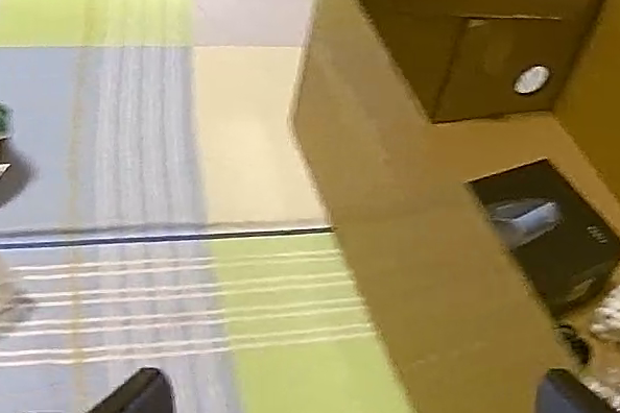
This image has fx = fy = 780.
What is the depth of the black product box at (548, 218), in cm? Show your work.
Actual size: about 8.8 cm
Edges: (514, 167), (598, 293)
Size in the image = sqrt((598 - 514)^2 + (293 - 167)^2) = 151 px
Depth = focal length * actual size / size in the image = 780 * 8.8 / 151 = 45.5 cm
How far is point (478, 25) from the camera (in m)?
0.48
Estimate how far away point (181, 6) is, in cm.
57.0
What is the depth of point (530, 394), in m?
0.28
